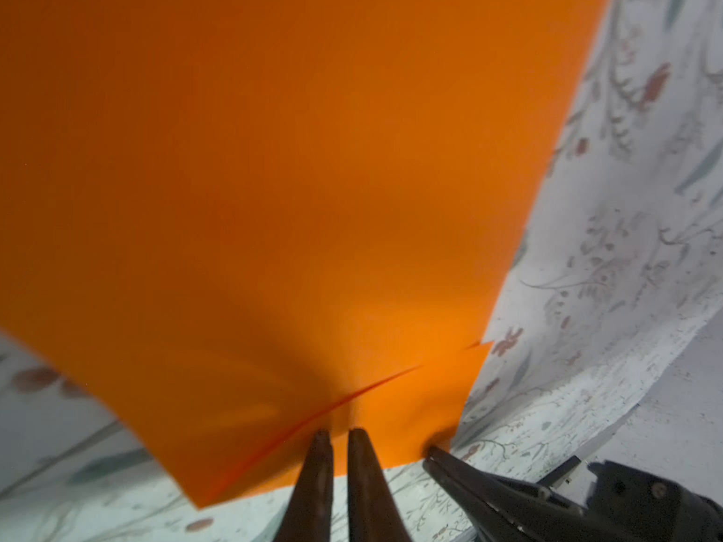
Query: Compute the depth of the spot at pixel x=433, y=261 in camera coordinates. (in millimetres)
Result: 83 millimetres.
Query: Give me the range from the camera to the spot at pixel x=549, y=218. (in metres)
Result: 0.11 metres.
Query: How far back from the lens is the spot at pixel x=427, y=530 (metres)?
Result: 0.25 metres.
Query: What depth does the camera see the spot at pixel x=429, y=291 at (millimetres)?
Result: 89 millimetres.
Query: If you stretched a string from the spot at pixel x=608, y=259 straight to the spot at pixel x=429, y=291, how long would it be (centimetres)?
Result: 12 centimetres.
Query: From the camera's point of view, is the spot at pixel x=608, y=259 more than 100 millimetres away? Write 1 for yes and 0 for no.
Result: 1
